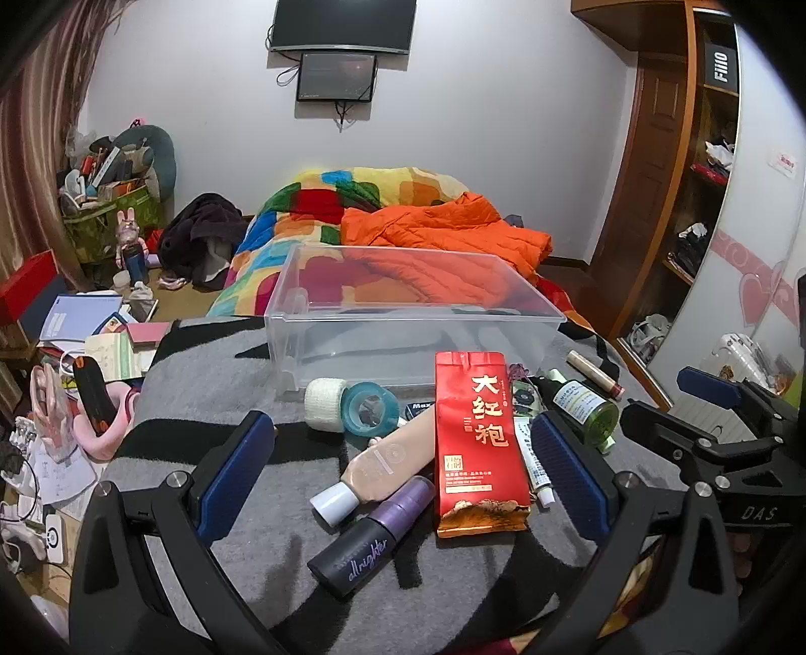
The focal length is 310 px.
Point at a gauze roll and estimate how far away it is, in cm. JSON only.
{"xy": [325, 398], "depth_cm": 20.0}
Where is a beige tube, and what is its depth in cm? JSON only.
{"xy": [388, 458], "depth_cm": 18.1}
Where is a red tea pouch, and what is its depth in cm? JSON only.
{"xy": [479, 443], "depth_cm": 18.2}
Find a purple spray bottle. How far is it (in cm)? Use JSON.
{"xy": [373, 539], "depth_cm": 12.9}
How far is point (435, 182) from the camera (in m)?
0.95
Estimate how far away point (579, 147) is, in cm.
169.9
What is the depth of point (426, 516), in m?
0.17
